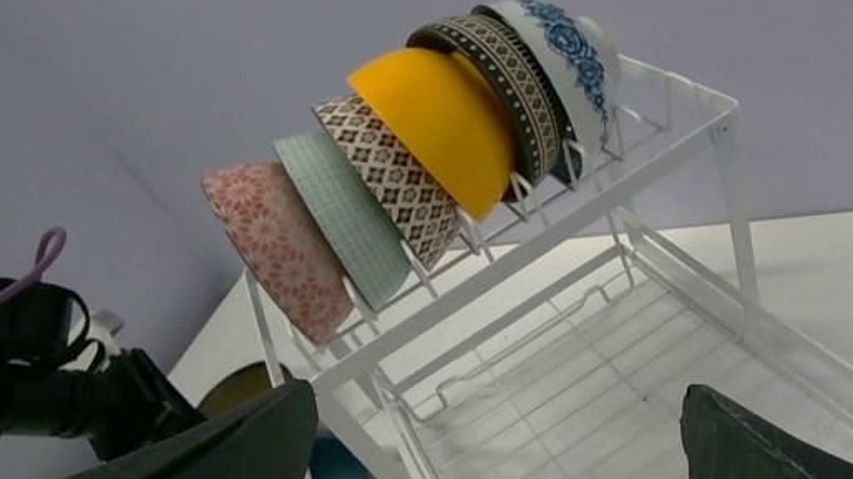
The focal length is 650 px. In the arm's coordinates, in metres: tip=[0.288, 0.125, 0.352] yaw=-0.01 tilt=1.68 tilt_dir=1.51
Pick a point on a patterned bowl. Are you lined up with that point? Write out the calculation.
Patterned bowl: pixel (269, 226)
Going straight down, the gripper lands: below the image
Gap right in the image: about -0.141 m
Gap up in the image: about 0.174 m
Image right, in the arm's axes = (cos(yaw), sin(yaw)) = (cos(-0.01), sin(-0.01)) = (1.000, -0.010)
Image up, in the arm's axes = (-sin(yaw), cos(yaw)) = (0.010, 1.000)
Move = gap right * image right + gap up * image up = -0.141 * (1.000, -0.010) + 0.174 * (0.010, 1.000) = (-0.139, 0.175) m
Target = tip + move = (0.288, 0.125) + (-0.139, 0.175) = (0.149, 0.300) m
Length of the move = sqrt((-0.139)^2 + 0.175^2) = 0.223 m
Lined up (within 0.02 m)? 0.223 >= 0.02, so no
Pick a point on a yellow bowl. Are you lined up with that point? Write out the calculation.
Yellow bowl: pixel (447, 115)
Going straight down, the gripper lands: below the image
Gap right in the image: about -0.045 m
Gap up in the image: about 0.222 m
Image right, in the arm's axes = (cos(yaw), sin(yaw)) = (cos(-0.01), sin(-0.01)) = (1.000, -0.010)
Image up, in the arm's axes = (-sin(yaw), cos(yaw)) = (0.010, 1.000)
Move = gap right * image right + gap up * image up = -0.045 * (1.000, -0.010) + 0.222 * (0.010, 1.000) = (-0.043, 0.222) m
Target = tip + move = (0.288, 0.125) + (-0.043, 0.222) = (0.245, 0.347) m
Length of the move = sqrt((-0.043)^2 + 0.222^2) = 0.226 m
Lined up (within 0.02 m)? 0.226 >= 0.02, so no
